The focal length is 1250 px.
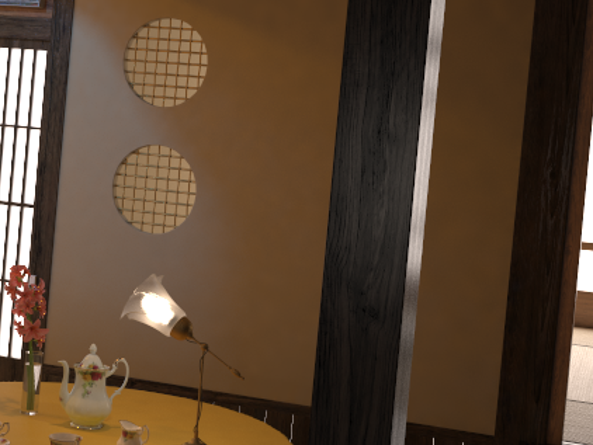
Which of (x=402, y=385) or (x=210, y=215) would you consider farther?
(x=210, y=215)

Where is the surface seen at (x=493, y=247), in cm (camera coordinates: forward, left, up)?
(541, -84, -11)

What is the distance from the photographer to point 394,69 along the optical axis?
1.56 metres

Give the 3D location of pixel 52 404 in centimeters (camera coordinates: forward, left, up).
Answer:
(401, 79, -59)

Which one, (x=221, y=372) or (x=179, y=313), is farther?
(x=179, y=313)

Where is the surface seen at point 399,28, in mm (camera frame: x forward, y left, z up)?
(1555, -128, 241)

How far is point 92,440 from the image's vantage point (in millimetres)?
3616

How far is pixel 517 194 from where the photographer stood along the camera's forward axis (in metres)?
5.37

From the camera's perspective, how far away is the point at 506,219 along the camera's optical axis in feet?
17.7

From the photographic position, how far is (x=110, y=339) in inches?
232

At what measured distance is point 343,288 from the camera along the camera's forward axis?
159 centimetres

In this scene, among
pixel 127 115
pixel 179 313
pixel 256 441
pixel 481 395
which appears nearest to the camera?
pixel 256 441

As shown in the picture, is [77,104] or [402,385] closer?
[402,385]

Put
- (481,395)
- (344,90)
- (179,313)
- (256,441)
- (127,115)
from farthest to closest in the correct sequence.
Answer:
(179,313) > (127,115) > (481,395) > (256,441) > (344,90)

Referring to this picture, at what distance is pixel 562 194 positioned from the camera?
5.32 meters

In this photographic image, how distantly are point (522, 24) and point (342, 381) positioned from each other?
400 centimetres

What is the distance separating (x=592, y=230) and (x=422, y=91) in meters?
12.3

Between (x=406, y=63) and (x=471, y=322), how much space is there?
3990 millimetres

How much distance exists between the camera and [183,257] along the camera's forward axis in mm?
5775

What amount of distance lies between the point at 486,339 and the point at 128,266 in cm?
168

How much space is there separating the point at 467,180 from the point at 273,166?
0.87 metres

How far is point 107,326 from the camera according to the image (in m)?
5.89

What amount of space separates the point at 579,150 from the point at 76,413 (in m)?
2.59
